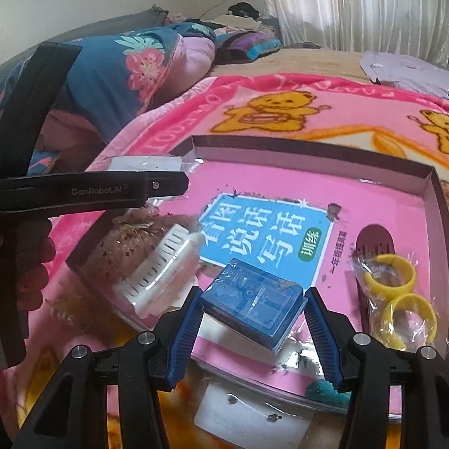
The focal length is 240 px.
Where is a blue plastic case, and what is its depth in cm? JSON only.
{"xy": [261, 305], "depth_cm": 9.8}
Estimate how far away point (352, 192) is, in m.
0.226
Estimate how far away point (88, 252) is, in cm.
19.3
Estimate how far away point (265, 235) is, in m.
0.201
